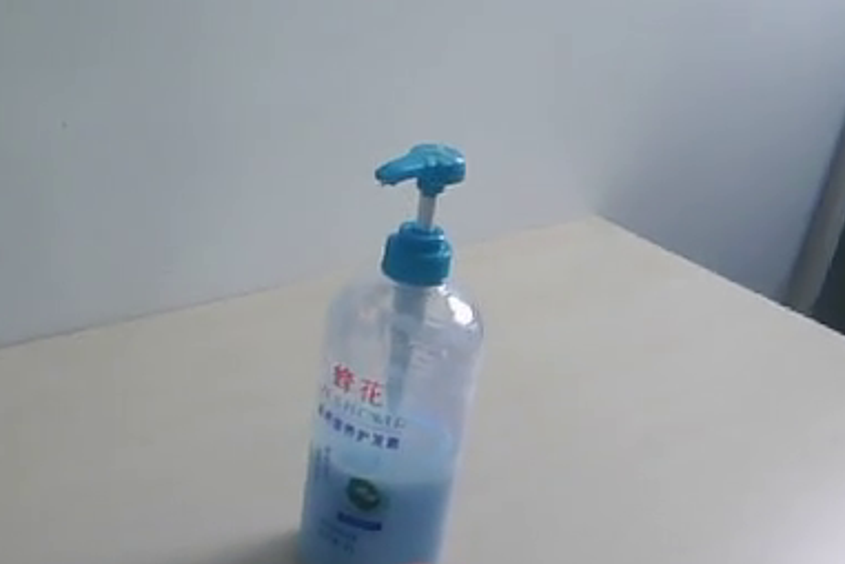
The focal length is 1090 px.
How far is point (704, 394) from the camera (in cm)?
88.4
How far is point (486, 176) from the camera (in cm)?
105.3
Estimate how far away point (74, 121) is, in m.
0.744
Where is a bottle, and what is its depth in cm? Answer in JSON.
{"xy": [402, 334], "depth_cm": 53.8}
